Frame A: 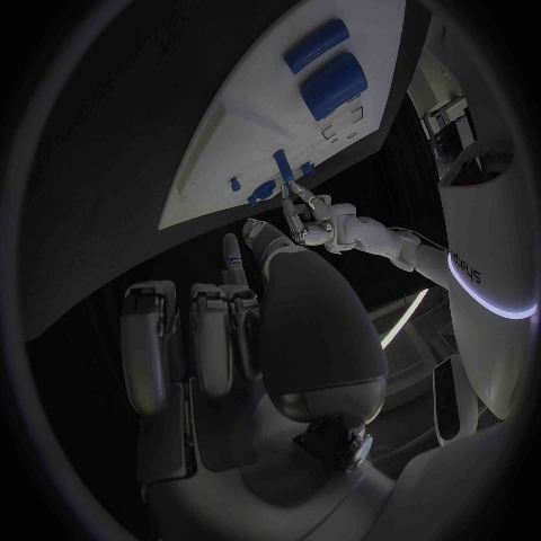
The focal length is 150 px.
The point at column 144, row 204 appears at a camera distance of 0.145 m.
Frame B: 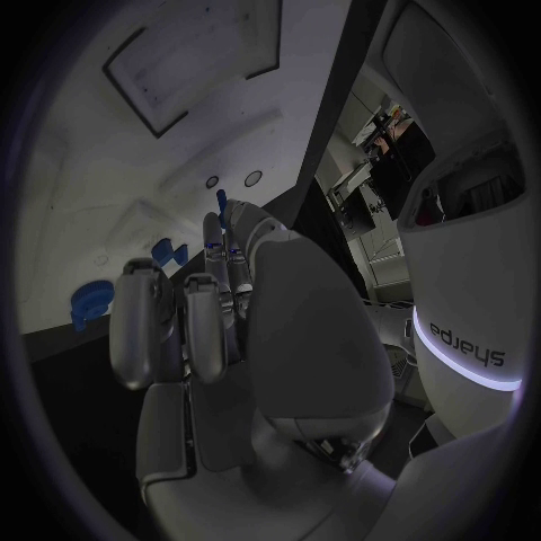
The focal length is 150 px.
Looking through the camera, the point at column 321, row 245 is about 1.242 m away.
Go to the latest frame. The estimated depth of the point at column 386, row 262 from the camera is 3.162 m.
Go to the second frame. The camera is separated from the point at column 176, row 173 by 0.093 m.
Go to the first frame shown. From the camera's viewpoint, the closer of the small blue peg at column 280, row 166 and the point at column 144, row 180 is the point at column 144, row 180.
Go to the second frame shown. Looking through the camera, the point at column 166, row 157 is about 0.077 m away.
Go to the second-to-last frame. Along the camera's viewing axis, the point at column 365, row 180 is 1.045 m out.
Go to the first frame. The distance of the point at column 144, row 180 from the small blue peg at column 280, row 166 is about 0.169 m.
